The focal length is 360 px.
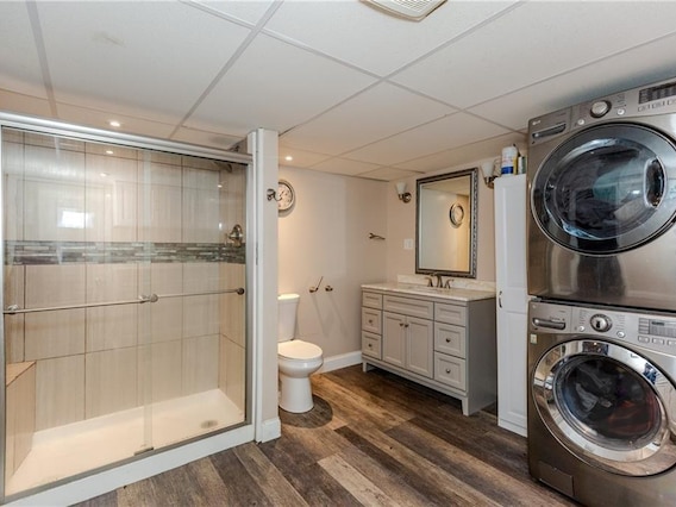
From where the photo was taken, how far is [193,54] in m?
1.46

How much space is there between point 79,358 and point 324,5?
2.58 meters

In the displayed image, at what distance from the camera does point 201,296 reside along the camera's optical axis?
257 cm

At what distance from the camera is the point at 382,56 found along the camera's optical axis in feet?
4.77

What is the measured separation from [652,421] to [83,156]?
10.3 feet

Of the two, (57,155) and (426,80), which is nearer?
(426,80)

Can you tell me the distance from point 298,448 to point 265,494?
0.44m

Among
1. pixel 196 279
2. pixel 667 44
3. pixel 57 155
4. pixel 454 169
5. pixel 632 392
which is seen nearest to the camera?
pixel 667 44

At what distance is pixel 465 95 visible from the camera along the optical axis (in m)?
1.83

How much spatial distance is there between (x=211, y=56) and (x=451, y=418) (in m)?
2.73

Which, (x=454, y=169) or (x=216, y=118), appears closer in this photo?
(x=216, y=118)

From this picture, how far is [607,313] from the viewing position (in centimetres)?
165

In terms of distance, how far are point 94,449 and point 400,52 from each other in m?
2.67

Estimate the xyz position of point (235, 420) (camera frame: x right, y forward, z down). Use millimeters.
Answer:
(-692, 2435, 1124)

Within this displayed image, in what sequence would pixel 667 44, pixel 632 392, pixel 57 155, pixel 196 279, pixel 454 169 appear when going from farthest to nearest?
pixel 454 169 → pixel 196 279 → pixel 57 155 → pixel 632 392 → pixel 667 44

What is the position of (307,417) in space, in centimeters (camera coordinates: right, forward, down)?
(-23, 271, 123)

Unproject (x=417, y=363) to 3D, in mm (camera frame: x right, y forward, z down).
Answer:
(678, 3087, 943)

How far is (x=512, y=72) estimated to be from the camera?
158cm

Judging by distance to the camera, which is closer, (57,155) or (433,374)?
(57,155)

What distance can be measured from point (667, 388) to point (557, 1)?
5.10 ft

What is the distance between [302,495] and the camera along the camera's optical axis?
186 centimetres

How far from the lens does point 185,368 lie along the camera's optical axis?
2.65m

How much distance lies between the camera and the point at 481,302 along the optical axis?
111 inches
